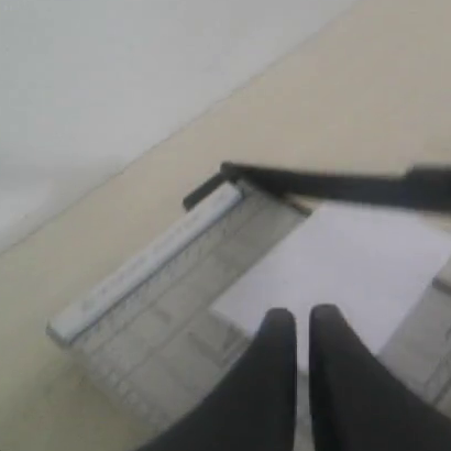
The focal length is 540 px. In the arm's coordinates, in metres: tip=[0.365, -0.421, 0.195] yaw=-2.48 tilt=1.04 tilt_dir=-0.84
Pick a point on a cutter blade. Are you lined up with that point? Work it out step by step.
Cutter blade: pixel (442, 188)
Going straight down, the gripper lands: below the picture
Offset right in the picture ≈ 0.060 m
Offset up in the picture ≈ 0.129 m
Picture right, in the arm's axes = (cos(yaw), sin(yaw)) = (cos(-2.48), sin(-2.48)) = (-0.789, -0.614)
Picture up, in the arm's axes = (-sin(yaw), cos(yaw)) = (0.614, -0.789)
Move = offset right × picture right + offset up × picture up = 0.060 × (-0.789, -0.614) + 0.129 × (0.614, -0.789) = (0.032, -0.139) m
Goal = tip + move = (0.365, -0.421) + (0.032, -0.139) = (0.397, -0.560) m
Length of the move = √(0.032² + (-0.139)²) = 0.143 m
Lined up (within 0.02 m)? 0.143 ≥ 0.02, so no
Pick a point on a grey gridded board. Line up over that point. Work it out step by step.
Grey gridded board: pixel (157, 301)
Going straight down, the gripper lands: below the picture
Offset right in the picture ≈ -0.115 m
Offset up in the picture ≈ 0.134 m
Picture right, in the arm's axes = (cos(yaw), sin(yaw)) = (cos(-2.48), sin(-2.48)) = (-0.789, -0.614)
Picture up, in the arm's axes = (-sin(yaw), cos(yaw)) = (0.614, -0.789)
Move = offset right × picture right + offset up × picture up = -0.115 × (-0.789, -0.614) + 0.134 × (0.614, -0.789) = (0.173, -0.035) m
Goal = tip + move = (0.365, -0.421) + (0.173, -0.035) = (0.538, -0.456) m
Length of the move = √(0.173² + (-0.035)²) = 0.177 m
Lined up before moving (within 0.02 m)? 0.177 ≥ 0.02, so no
